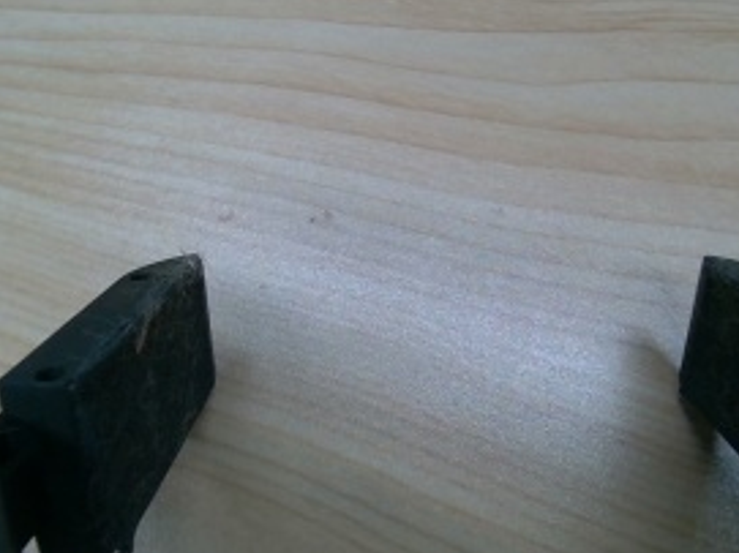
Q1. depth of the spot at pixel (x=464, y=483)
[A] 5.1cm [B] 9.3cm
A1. B

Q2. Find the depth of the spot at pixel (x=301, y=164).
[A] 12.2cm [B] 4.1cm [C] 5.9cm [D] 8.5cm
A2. A

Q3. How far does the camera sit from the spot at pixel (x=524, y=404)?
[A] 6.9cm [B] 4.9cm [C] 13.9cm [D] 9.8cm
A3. D

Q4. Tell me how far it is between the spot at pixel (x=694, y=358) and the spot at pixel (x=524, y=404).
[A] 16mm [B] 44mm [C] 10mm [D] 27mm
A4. D

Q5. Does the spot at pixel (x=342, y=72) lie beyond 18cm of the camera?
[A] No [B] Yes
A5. A

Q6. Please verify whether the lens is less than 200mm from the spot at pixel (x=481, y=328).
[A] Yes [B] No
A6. A

